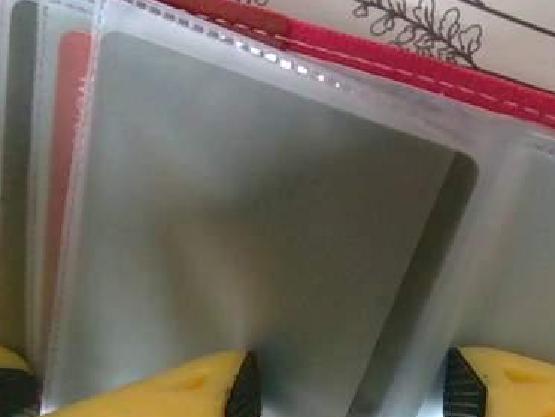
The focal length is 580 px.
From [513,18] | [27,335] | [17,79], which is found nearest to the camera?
[513,18]

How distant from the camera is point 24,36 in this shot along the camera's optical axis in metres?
0.091

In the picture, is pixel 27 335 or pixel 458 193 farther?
pixel 27 335

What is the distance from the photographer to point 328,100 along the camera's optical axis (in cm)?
7.6

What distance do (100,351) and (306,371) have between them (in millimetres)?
40

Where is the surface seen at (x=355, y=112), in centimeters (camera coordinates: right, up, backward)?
(1.0, 1.3, -7.6)

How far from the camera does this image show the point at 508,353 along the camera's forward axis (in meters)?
0.084

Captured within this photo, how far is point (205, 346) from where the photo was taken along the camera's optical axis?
3.96 inches

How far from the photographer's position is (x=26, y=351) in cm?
11.9

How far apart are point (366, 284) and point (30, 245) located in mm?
60

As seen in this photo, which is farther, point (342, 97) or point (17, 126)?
point (17, 126)

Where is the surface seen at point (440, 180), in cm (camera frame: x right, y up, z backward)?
(2.2, 0.4, -7.5)

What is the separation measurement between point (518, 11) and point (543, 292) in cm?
3.8

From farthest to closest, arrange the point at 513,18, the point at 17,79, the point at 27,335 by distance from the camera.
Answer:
the point at 27,335, the point at 17,79, the point at 513,18

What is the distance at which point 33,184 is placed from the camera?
0.335 ft

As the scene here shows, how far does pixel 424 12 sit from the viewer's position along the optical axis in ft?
0.253

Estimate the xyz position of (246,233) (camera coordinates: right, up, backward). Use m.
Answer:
(-0.004, -0.004, -0.088)

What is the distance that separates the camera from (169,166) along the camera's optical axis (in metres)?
0.089

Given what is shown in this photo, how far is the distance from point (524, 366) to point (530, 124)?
34 millimetres

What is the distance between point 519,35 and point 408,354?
0.048 meters

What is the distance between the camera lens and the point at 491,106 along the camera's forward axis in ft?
0.246
